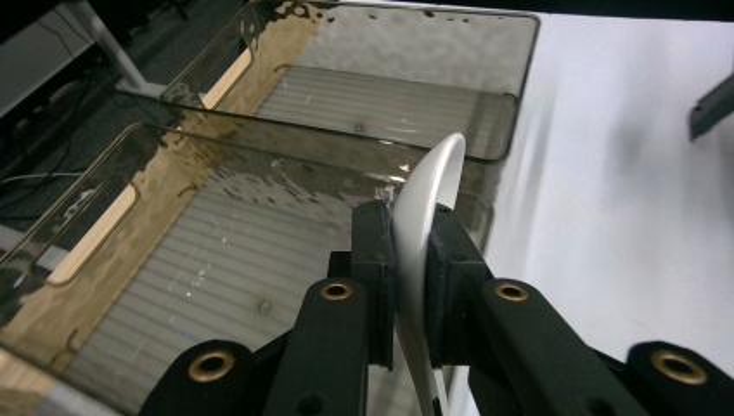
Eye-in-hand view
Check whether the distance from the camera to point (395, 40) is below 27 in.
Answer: yes
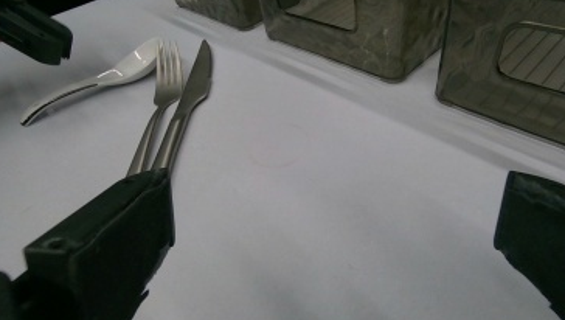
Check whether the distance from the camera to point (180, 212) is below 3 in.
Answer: no
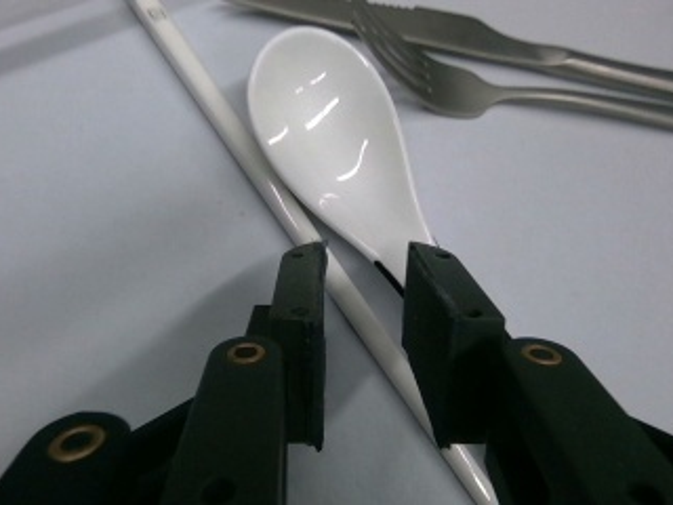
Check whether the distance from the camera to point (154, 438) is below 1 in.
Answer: no
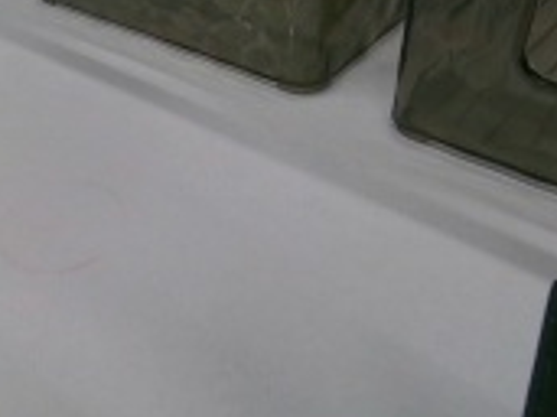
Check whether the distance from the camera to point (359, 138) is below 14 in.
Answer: yes
